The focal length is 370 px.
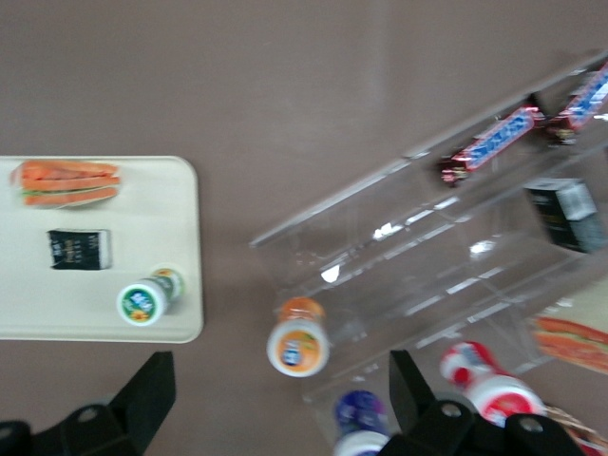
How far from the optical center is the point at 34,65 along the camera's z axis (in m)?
0.489

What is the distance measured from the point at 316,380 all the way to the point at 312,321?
21.9cm

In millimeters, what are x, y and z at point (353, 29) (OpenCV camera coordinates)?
(59, -256, 468)

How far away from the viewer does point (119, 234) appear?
1.696 feet

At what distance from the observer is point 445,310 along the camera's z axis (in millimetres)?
515

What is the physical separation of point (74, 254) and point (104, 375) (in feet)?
0.653

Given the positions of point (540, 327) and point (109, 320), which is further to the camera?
point (109, 320)

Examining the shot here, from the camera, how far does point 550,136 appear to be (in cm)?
43.9

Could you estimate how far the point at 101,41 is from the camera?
1.580ft

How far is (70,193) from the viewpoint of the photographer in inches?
17.41

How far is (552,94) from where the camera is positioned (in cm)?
46.8

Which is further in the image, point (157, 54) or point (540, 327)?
point (157, 54)

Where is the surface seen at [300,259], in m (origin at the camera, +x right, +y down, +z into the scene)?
(-0.011, 0.044, 0.514)

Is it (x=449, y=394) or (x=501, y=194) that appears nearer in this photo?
(x=501, y=194)

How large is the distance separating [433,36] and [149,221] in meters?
0.453

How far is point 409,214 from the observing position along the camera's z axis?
1.637ft

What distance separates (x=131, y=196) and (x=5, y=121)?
7.94 inches

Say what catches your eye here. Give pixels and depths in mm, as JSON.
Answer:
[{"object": "orange bottle", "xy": [299, 345], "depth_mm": 348}, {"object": "tray", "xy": [142, 208], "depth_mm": 510}]
